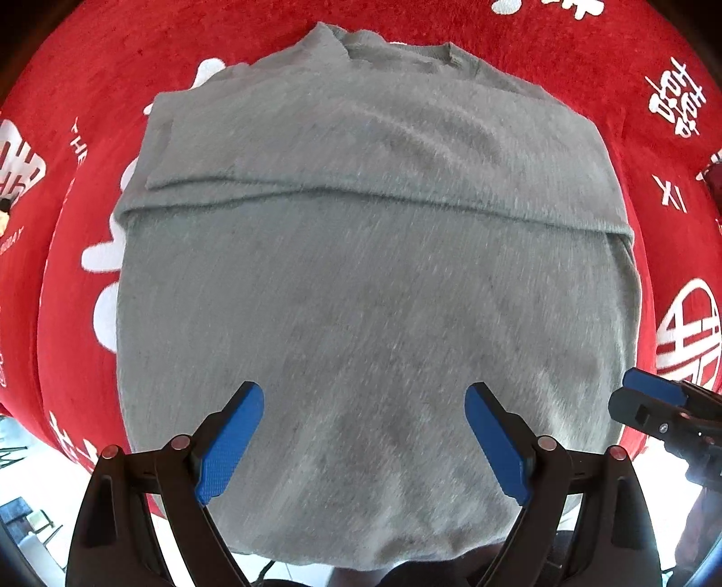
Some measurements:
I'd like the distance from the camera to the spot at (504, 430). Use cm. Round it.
8 cm
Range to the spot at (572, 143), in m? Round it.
0.18 m
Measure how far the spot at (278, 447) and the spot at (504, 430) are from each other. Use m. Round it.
0.12 m
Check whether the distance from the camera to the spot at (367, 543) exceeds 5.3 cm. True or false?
true
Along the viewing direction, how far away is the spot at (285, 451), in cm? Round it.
14 cm
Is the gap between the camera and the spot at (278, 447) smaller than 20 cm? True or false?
true
